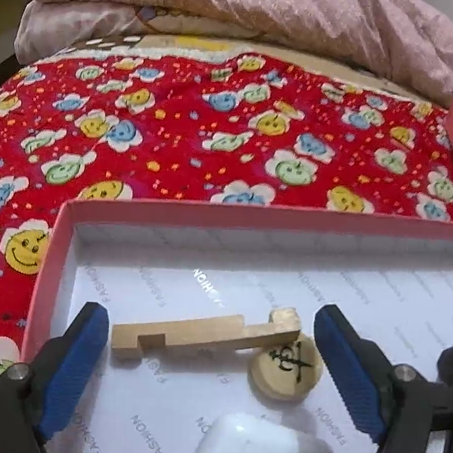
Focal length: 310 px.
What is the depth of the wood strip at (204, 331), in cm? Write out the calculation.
Actual size ≈ 1.2 cm
Endpoints: (203, 318), (206, 349)
Size in the image = sqrt((206 - 203)^2 + (349 - 318)^2) = 31 px
Distance = focal length * actual size / size in the image = 310 * 1.2 / 31 = 12.0 cm
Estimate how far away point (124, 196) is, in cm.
18.3
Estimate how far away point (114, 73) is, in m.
0.325
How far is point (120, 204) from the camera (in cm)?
13.4
